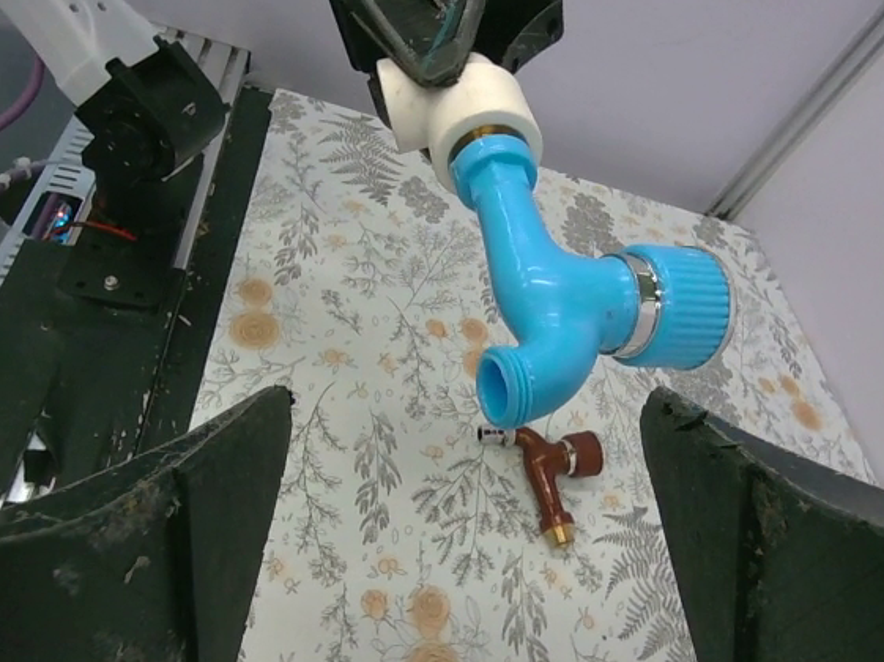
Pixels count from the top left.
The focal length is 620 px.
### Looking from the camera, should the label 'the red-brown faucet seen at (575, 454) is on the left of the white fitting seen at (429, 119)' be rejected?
yes

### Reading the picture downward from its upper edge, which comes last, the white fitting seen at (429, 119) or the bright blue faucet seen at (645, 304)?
the bright blue faucet

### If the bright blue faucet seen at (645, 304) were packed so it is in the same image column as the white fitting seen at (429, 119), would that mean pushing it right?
no

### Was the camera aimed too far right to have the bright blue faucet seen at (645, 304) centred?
no

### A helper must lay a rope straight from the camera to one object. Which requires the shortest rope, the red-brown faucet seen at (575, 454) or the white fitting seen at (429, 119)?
the white fitting

